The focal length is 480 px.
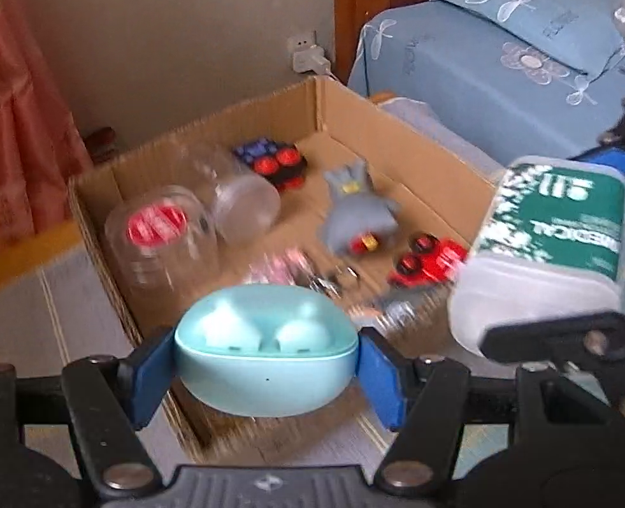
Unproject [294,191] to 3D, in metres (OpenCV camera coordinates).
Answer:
(-0.016, -0.053, 0.403)

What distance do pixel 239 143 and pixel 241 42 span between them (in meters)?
0.781

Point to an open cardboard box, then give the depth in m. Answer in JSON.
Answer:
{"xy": [318, 102], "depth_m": 0.440}

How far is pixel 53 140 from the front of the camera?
74.2cm

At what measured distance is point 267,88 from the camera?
119.4cm

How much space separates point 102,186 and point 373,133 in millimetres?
231

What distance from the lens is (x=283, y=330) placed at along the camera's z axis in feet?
0.441

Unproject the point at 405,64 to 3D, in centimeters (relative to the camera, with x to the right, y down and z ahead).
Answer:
(19.6, -38.3, 90.5)

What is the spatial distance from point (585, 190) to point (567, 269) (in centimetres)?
4.3

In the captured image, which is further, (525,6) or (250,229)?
(525,6)

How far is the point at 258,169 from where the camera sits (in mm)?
379

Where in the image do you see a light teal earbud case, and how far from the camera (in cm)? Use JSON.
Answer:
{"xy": [265, 348], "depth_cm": 13.1}

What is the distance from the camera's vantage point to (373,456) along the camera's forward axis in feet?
0.879

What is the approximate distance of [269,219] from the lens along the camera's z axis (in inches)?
14.22

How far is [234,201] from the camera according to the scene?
0.330 m

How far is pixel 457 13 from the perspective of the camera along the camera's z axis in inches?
37.79

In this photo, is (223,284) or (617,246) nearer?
(617,246)

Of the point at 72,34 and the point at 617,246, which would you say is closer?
the point at 617,246

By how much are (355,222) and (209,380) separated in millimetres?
204
